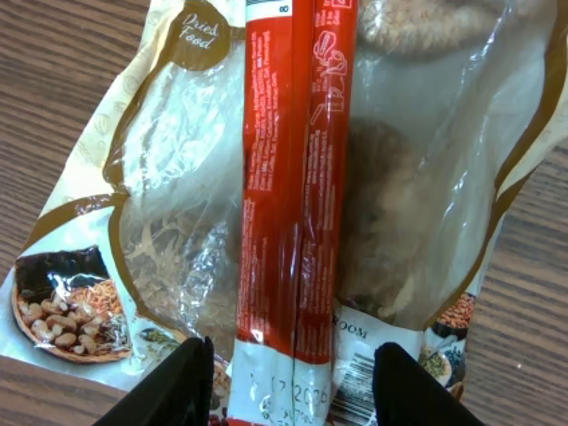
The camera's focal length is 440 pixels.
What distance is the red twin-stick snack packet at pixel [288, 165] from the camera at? ~0.106 m
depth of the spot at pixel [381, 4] ~0.105 m
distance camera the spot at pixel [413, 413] ~0.066 m
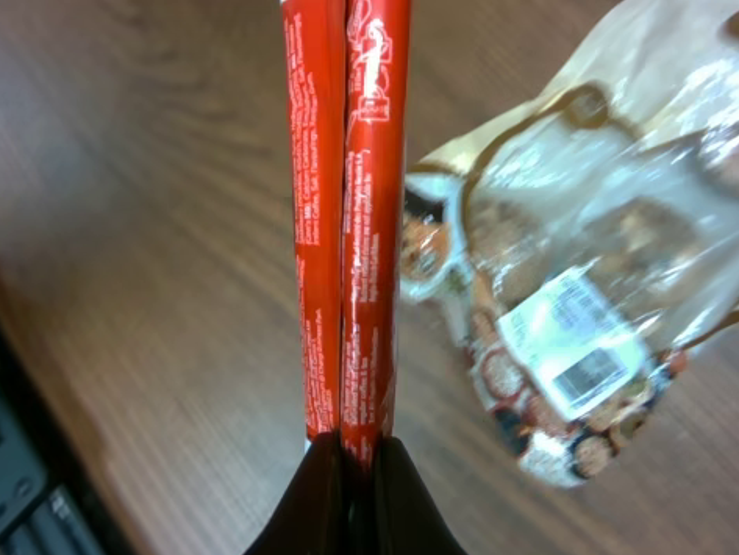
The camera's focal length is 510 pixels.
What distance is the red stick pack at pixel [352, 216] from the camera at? ~0.080 m
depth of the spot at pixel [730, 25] ~0.195 m
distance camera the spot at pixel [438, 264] ~0.215 m
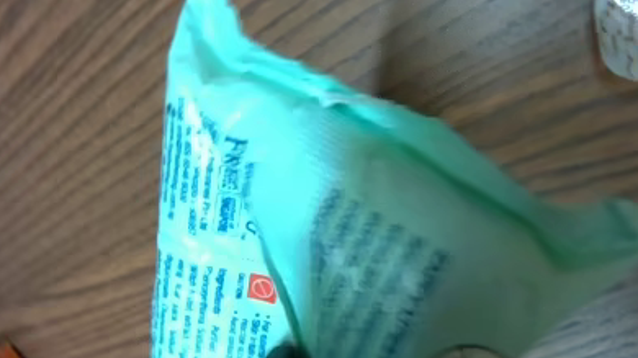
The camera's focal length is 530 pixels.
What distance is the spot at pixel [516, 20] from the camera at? ~0.159 m
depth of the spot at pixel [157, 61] ~0.216 m
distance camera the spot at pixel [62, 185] ~0.254 m
